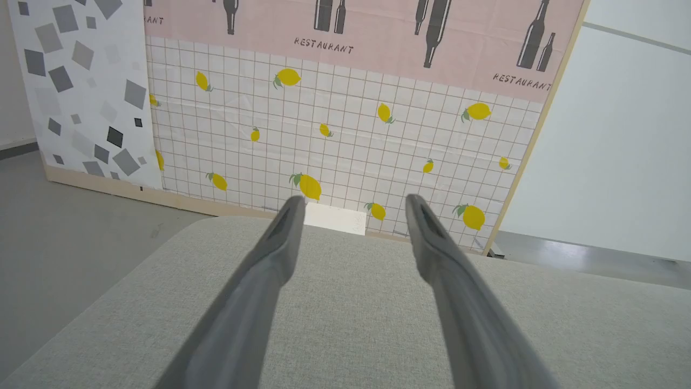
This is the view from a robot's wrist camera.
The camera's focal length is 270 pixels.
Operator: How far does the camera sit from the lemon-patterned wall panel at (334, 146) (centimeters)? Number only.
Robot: 90.0
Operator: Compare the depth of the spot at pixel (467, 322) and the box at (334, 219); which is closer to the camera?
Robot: spot at pixel (467, 322)
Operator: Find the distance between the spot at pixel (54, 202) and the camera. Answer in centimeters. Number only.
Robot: 98.7
